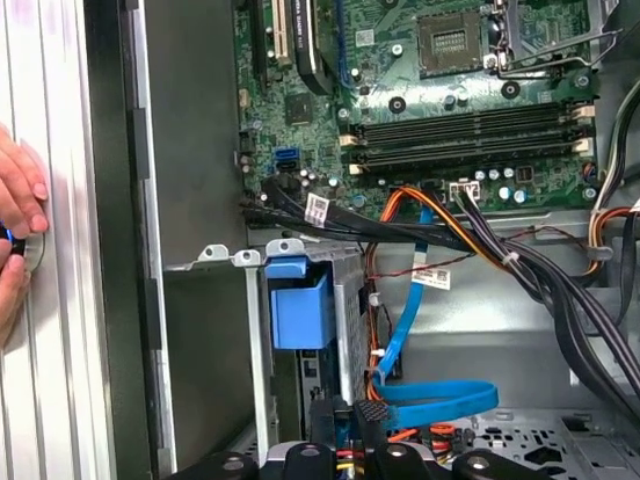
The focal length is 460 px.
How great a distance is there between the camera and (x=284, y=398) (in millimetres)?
206

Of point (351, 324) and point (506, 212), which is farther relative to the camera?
point (506, 212)

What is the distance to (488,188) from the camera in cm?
31.0

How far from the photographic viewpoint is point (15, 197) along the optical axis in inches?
15.49

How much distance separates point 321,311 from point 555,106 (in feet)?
0.696

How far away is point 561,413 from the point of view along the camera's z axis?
31.7 cm

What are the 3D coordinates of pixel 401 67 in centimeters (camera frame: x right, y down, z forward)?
(5.8, -12.2, 32.6)

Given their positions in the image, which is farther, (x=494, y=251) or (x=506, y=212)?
(x=506, y=212)

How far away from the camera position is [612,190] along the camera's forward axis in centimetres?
28.7

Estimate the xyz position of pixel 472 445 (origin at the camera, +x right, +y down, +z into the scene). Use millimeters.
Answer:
(99, 133, 295)

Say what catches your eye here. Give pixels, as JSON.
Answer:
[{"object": "blue data cable", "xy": [434, 395]}]

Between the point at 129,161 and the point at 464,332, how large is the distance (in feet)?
0.828

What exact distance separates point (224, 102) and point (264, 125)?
0.037 m

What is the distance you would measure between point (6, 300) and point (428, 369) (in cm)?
35.8

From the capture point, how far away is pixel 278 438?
20.6 centimetres

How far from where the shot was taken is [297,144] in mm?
344

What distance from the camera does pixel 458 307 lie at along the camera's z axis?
0.335 metres

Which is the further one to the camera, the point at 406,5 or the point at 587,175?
the point at 406,5
